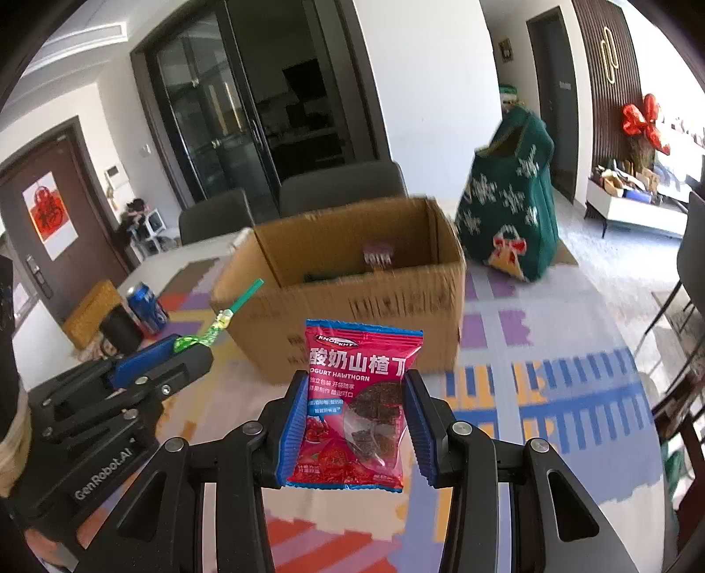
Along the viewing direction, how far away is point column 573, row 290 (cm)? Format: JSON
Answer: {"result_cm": 32}
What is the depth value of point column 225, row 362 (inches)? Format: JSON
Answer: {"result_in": 15}
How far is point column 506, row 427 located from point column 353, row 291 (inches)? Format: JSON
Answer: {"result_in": 8}
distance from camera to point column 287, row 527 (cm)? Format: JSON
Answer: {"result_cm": 19}
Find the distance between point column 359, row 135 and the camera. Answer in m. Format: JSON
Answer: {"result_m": 1.35}
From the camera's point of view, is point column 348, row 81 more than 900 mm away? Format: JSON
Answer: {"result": true}
